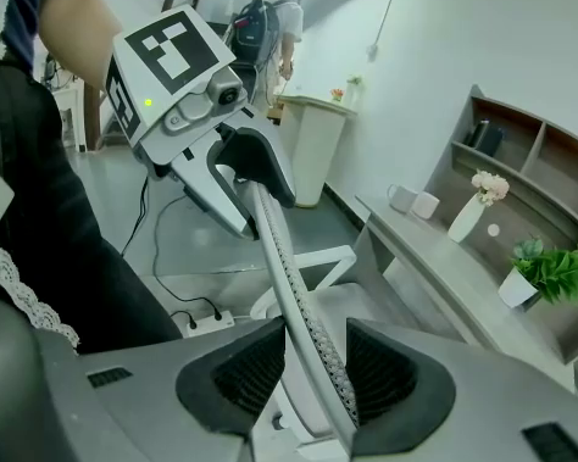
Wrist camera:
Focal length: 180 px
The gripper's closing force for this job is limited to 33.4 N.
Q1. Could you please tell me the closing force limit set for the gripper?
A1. The gripper's closing force is limited to 33.4 N.

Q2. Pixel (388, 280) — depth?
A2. ~37.4 inches

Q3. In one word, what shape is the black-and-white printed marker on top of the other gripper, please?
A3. Square

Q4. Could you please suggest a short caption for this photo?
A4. Two grippers holding a long strip

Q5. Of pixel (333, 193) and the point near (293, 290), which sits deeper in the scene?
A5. Pixel (333, 193)

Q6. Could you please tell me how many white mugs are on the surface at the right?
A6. Two mugs

